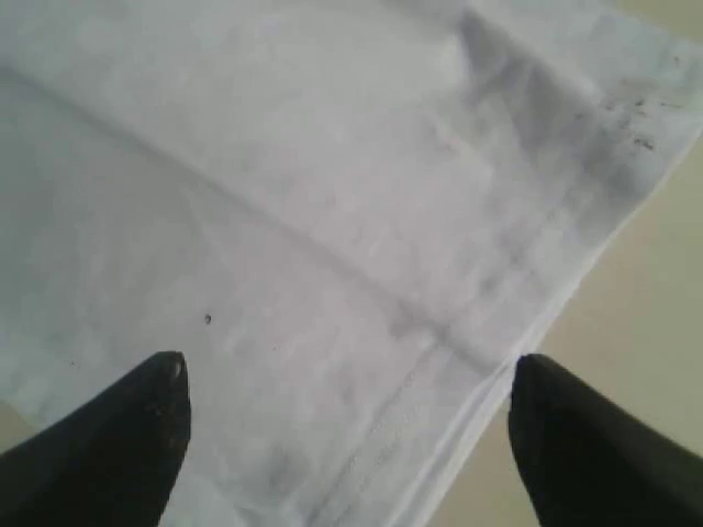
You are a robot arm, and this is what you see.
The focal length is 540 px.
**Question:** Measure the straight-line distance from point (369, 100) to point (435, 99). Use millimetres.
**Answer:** about 24 mm

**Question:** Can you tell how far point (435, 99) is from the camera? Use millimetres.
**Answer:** about 202 mm

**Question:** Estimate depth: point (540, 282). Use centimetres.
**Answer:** about 19.5 cm

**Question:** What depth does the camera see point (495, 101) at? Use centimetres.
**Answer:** about 19.7 cm

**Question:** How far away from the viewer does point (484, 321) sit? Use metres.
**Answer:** about 0.197 m

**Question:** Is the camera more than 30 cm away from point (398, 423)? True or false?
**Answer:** false

